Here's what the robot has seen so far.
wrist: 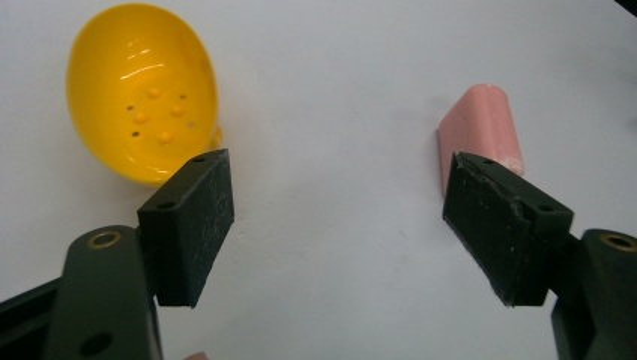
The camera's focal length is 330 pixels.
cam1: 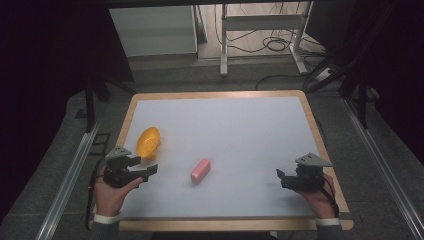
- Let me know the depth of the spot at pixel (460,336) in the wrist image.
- 7.7 inches.
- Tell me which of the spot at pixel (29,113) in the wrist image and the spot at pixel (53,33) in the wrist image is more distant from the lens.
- The spot at pixel (53,33) in the wrist image.
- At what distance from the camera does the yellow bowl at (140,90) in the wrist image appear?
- 8.1 inches.
